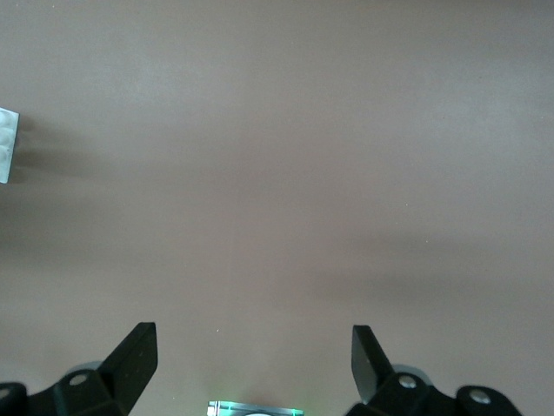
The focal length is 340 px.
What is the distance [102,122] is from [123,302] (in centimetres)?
33.6

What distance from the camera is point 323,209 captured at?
1.969 ft

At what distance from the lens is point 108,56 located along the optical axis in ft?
1.839

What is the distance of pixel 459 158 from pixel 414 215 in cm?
12.3

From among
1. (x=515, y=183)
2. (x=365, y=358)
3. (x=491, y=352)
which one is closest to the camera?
(x=365, y=358)

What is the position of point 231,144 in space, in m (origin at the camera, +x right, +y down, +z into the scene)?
(-0.078, -0.109, 0.583)

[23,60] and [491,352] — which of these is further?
[491,352]

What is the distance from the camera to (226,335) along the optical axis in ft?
2.137

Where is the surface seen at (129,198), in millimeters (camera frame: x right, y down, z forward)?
(-266, -16, 605)

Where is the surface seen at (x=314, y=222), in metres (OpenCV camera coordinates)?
(0.067, 0.026, 0.605)

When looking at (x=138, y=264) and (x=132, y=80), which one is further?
(x=138, y=264)

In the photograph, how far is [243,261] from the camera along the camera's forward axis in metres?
0.622

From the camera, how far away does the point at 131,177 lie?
0.598 meters

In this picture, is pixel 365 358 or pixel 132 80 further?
pixel 132 80

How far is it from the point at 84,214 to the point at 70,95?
0.684 ft

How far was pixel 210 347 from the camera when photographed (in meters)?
0.657

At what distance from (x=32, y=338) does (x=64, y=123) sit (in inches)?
16.95

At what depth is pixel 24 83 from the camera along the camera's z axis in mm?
573

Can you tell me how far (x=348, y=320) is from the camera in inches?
25.15

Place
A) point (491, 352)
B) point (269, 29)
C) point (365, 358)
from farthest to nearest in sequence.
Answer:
point (491, 352) → point (269, 29) → point (365, 358)

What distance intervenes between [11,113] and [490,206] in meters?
0.853

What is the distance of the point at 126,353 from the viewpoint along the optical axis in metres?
0.123

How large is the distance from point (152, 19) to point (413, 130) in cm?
47.1
